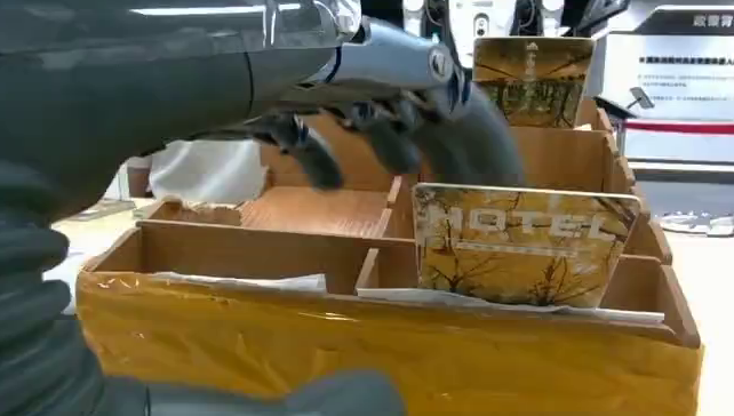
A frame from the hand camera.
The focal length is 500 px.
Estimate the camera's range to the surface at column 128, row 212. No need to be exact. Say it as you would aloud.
sixty-two centimetres

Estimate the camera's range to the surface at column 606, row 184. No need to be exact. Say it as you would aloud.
twenty-five centimetres

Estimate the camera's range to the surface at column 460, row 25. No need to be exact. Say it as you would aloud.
two hundred six centimetres

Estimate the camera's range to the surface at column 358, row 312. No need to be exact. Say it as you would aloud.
sixteen centimetres

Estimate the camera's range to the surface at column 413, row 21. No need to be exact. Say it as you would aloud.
two hundred thirteen centimetres

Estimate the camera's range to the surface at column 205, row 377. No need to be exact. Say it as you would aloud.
eighteen centimetres

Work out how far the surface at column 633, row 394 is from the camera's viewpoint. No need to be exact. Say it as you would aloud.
fourteen centimetres

